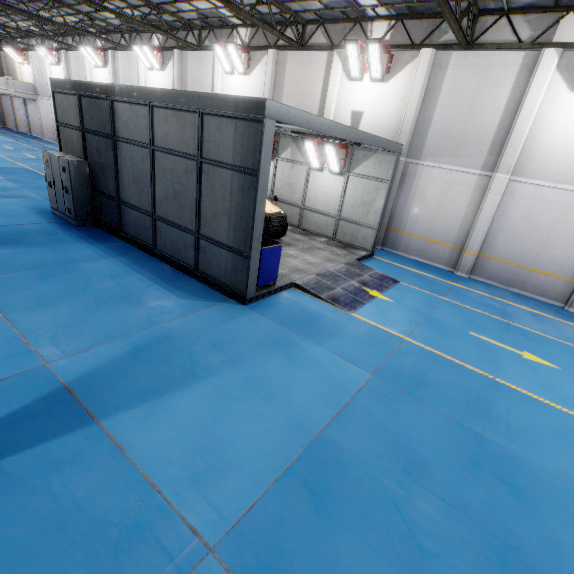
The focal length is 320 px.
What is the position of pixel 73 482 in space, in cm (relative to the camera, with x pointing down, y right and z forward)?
(221, -240, 364)

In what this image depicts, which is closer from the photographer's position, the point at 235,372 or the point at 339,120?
the point at 235,372

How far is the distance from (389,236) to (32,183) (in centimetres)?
1788

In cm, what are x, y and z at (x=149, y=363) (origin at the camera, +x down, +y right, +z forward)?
(134, -238, 564)

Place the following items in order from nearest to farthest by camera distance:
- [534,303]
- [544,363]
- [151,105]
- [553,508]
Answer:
1. [553,508]
2. [544,363]
3. [151,105]
4. [534,303]

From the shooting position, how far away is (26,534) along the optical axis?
124 inches

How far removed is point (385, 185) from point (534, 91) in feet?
18.2

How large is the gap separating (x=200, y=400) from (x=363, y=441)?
101 inches

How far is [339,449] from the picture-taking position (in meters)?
4.51

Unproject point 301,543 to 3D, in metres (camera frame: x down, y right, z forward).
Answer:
(2.75, 0.16, 3.35)

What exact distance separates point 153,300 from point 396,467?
20.1 feet

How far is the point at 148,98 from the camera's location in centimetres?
852

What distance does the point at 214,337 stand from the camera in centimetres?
663

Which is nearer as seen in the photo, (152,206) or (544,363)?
(544,363)

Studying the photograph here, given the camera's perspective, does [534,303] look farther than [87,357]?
Yes

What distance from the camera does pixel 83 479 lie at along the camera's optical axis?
3.68 m

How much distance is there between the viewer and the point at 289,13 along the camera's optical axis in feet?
47.6

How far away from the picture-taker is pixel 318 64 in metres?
15.5

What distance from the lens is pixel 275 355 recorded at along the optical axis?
6359mm

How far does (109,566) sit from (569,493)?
19.2 ft

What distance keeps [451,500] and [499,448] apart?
5.15 ft

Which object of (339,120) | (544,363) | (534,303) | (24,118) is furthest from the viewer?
(24,118)

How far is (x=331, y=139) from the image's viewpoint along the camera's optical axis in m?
9.67
